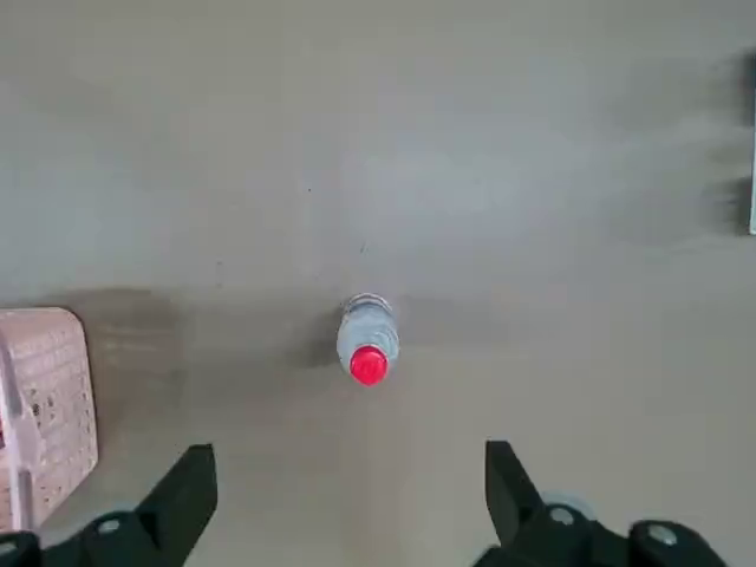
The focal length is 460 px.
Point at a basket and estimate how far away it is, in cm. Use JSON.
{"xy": [49, 442], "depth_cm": 50.6}
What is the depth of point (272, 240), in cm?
58.4
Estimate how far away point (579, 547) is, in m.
0.088
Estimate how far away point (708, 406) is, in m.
0.613
